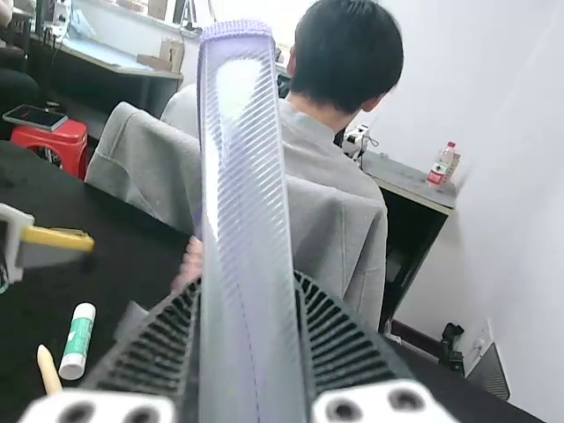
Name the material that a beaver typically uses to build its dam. Mostly branches and mud.
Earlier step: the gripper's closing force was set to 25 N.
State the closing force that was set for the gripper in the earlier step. The gripper's closing force was set to 25 N.
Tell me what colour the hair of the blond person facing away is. Black, not blond.
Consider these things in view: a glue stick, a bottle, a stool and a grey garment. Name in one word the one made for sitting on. Stool
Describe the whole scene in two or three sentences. A gripper with dark ribbed fingers holds a long, translucent, pale purple item above a black surface. Behind it, a dark-haired person sits facing away, with a grey garment over the back of the seat. Desks and white walls fill the background.
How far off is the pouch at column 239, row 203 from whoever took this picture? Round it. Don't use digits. twelve centimetres
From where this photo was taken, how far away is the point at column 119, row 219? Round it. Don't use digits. sixty centimetres
